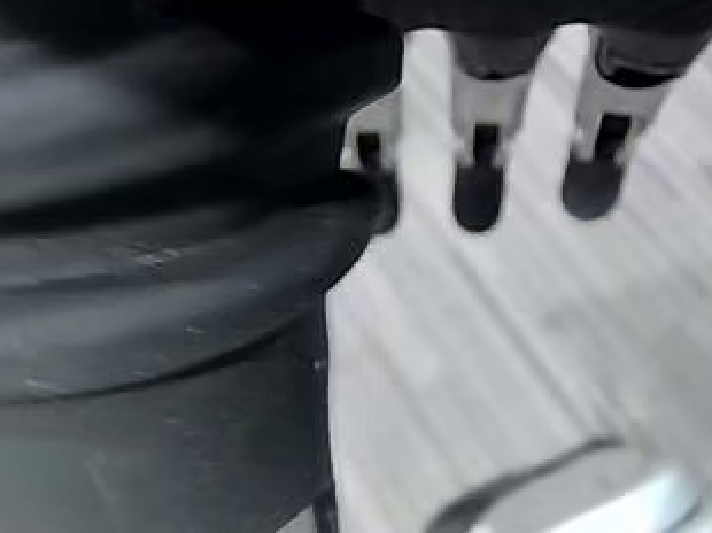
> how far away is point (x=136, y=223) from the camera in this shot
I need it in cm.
6.2 cm.
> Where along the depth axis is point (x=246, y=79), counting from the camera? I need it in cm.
6.1 cm.
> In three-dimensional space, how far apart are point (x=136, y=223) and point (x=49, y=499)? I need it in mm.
29 mm.
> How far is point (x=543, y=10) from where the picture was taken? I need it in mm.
91 mm.
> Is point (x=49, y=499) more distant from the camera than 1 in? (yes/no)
Yes.
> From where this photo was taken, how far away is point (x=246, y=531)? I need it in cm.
7.7 cm.
